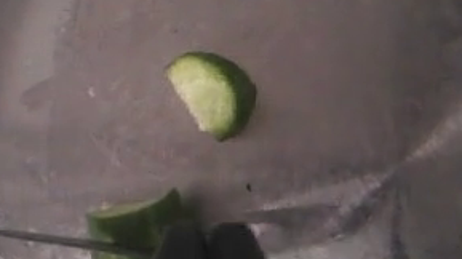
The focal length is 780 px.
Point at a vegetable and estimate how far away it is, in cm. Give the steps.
Pixel: (216, 90)
Endpoints: (192, 53), (242, 130)
Size in pixels = √((242 - 192)² + (130 - 53)²) = 92 px
Actual size ≈ 2.3 cm
Depth = focal length × actual size / size in pixels = 780 × 2.3 / 92 = 19.5 cm
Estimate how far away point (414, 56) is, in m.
0.193
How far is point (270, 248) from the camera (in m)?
0.194
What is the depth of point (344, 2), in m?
0.199
